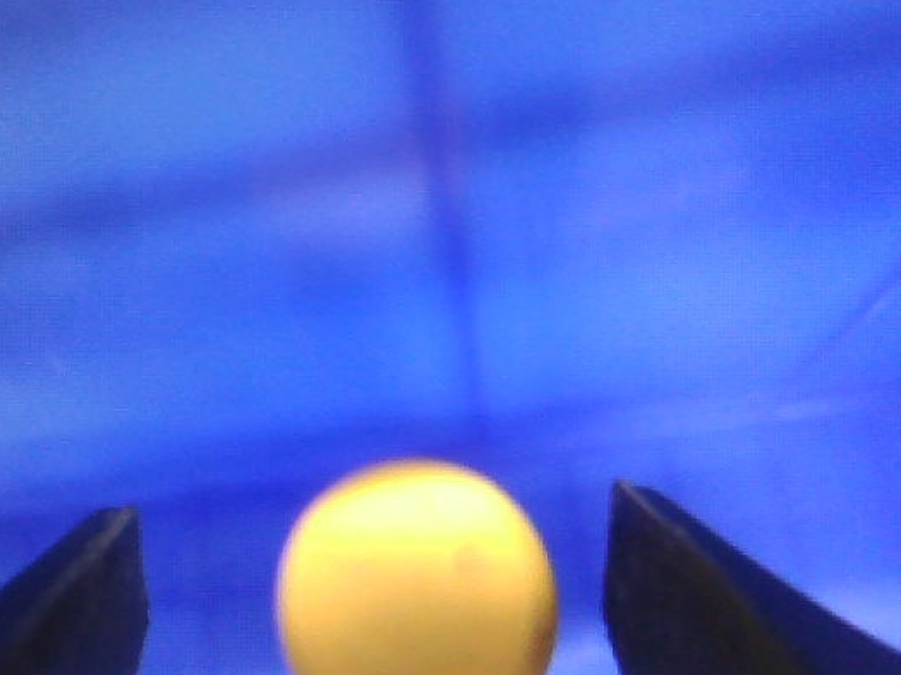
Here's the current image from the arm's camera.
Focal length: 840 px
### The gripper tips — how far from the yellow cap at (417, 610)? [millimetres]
~11 mm

